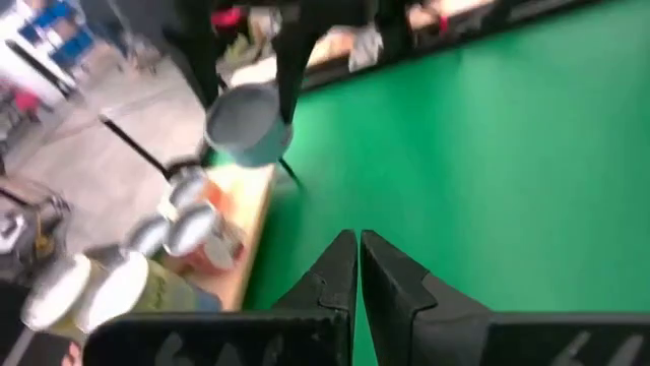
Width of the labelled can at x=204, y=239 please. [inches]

Roughly 3.0 inches.

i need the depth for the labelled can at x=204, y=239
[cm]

Roughly 31.9 centimeters.

